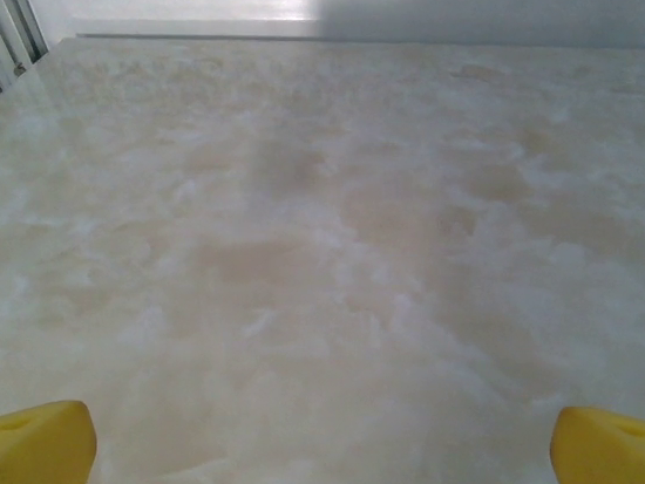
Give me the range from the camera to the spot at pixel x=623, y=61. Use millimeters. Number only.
387

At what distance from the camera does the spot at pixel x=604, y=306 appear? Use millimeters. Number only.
204

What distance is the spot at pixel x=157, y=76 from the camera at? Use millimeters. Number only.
371

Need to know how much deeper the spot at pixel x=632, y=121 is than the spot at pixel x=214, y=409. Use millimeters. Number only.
151

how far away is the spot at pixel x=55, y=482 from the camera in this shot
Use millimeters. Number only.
81

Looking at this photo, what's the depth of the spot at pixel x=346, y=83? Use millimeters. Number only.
361

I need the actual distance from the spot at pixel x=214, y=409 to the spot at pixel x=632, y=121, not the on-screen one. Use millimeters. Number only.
329

